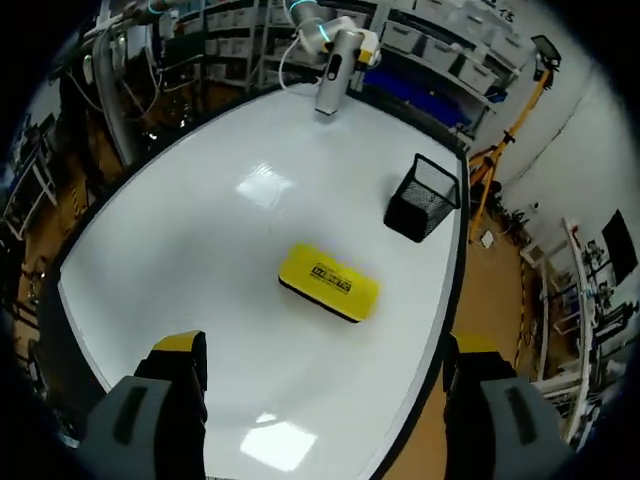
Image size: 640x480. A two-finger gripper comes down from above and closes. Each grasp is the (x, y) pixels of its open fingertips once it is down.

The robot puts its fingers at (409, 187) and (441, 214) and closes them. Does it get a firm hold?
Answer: No

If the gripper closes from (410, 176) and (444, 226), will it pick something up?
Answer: No

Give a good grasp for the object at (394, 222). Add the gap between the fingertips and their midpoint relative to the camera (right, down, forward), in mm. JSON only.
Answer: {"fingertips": [[400, 181], [452, 213]], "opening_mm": 90, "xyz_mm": [141, -64, 260]}

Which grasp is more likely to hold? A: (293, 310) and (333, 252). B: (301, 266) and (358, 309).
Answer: A

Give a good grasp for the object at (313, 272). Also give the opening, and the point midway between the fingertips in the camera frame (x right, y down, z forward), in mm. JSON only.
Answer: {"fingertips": [[312, 318], [344, 260]], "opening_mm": 82, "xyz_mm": [5, 50, 240]}

